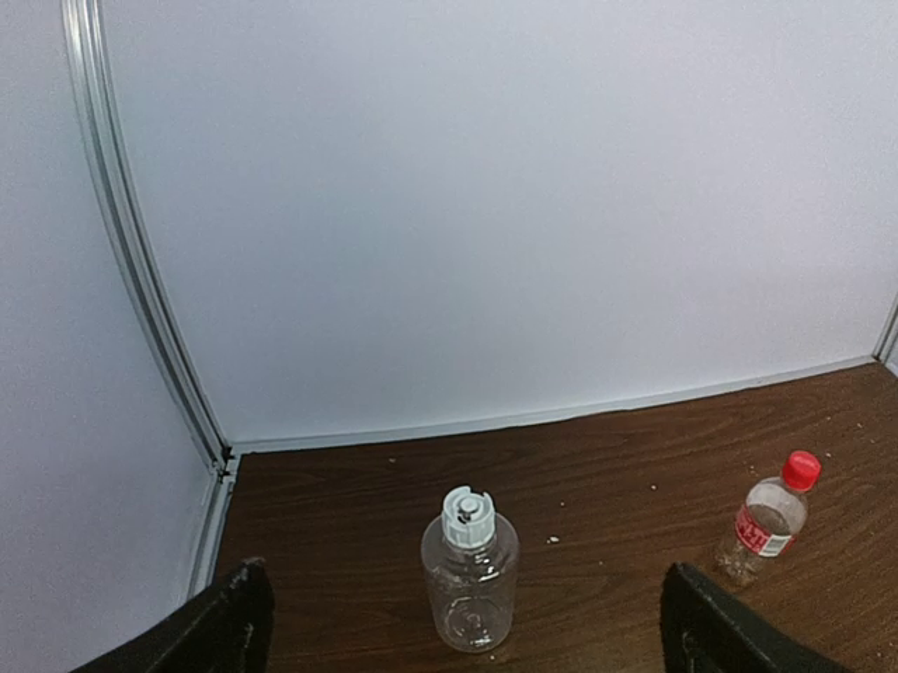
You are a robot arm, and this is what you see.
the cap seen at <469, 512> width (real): 1.2 inches
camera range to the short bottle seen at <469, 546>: 10.8 inches
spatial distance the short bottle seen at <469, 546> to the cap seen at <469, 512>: 1.0 inches
